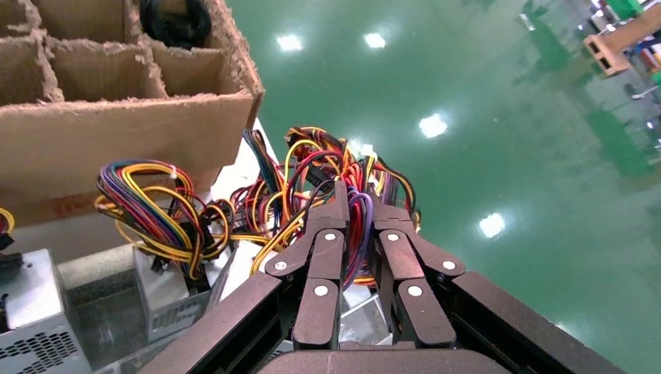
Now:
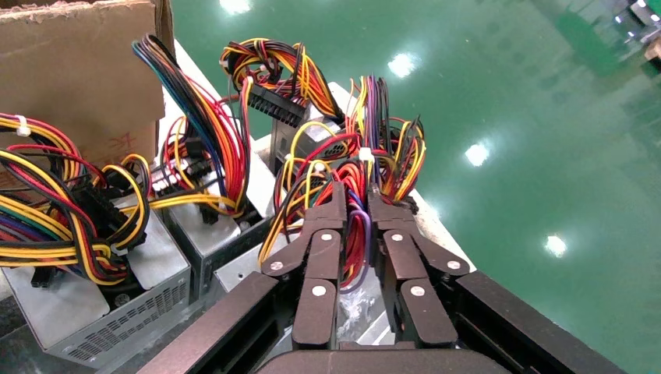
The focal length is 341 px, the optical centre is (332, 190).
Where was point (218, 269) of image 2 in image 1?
hidden
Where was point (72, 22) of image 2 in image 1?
[205, 107]
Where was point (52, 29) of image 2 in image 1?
[193, 110]
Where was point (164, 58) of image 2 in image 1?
[260, 147]
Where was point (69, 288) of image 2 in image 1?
[169, 275]
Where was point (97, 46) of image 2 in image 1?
[212, 120]
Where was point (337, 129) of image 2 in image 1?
hidden
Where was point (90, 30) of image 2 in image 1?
[211, 111]
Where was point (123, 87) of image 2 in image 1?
[216, 143]
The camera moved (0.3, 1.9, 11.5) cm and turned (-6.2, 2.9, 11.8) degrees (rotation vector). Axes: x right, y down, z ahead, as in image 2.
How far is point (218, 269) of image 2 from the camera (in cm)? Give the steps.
In image 1: hidden, so can't triangulate
Depth ≈ 25.5 cm
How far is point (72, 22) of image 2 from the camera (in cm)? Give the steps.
In image 1: (205, 107)
Lens distortion: small
With the camera's turn undone = (205, 107) rotated by (6.2, -2.9, -11.8) degrees = (162, 96)
Shift in x = 162 - 72 = 90 px
Pixels from centre = 162 - 332 = -170 px
Depth = (focal length · move right - pixels from centre · move ahead) / shift = (341 · 0.3 - (-170) · 11.5) / 90 = (102.3 - (-1955)) / 90 = 2057.3 / 90 = 22.9 cm
